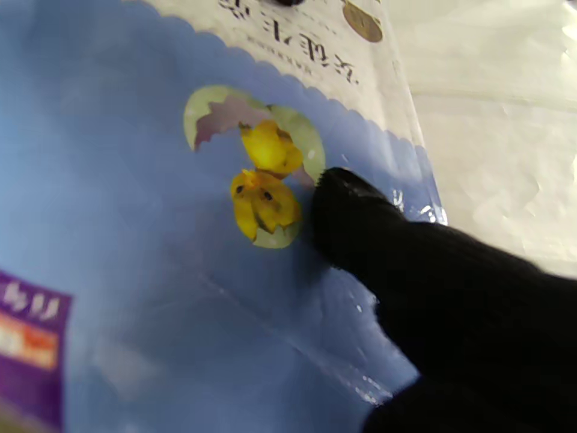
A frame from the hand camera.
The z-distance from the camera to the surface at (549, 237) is 23.4 inches.
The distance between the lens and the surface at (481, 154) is 24.4 inches.
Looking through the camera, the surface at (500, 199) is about 23.4 inches away.
